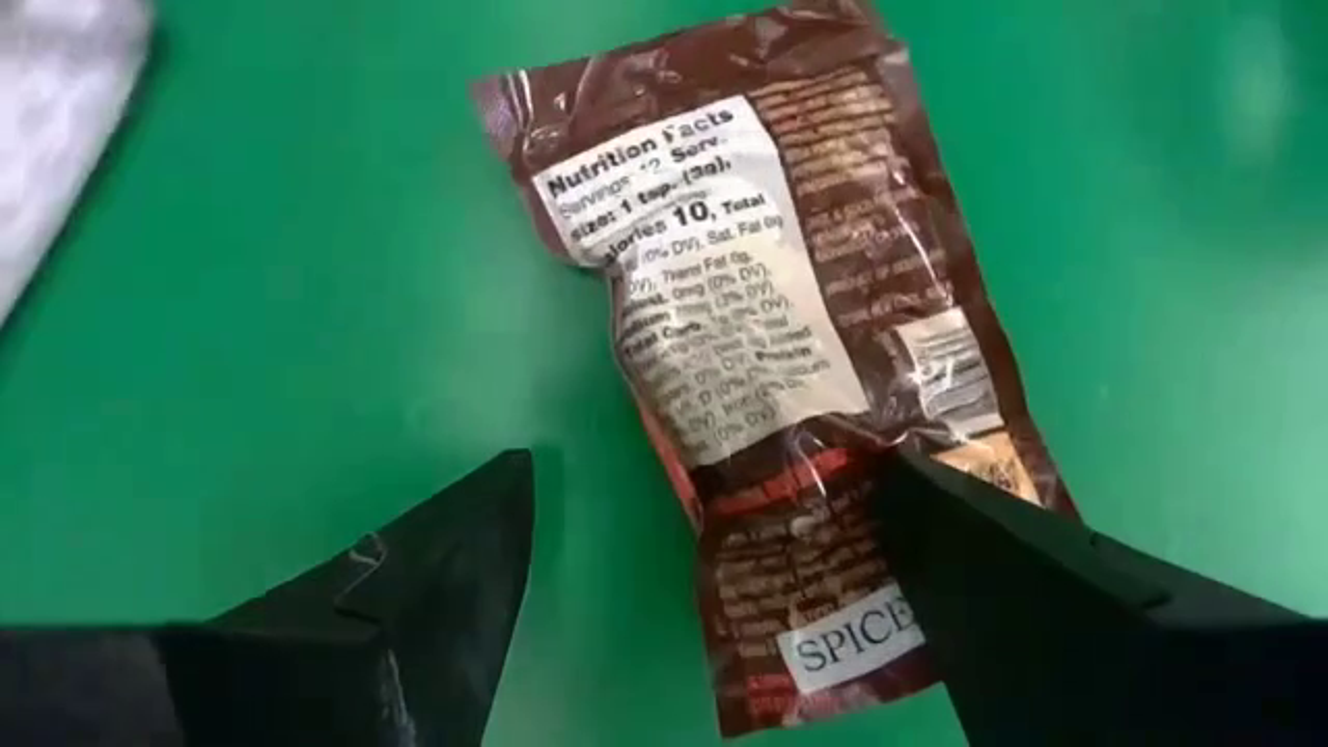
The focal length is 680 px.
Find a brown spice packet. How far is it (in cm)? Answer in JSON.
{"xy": [779, 355], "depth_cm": 10.6}
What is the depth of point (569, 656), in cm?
12.1
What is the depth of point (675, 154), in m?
0.115
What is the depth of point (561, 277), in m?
0.124
